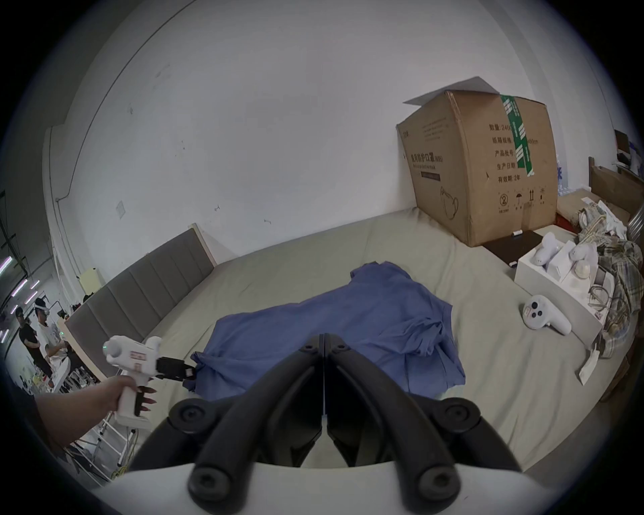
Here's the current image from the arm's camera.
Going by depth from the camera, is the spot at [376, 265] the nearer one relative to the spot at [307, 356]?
no
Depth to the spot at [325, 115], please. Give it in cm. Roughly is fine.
~87 cm
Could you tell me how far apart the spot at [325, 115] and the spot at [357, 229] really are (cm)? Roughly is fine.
~67 cm
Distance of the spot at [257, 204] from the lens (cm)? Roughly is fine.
~115 cm
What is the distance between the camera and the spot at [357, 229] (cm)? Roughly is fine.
~98 cm
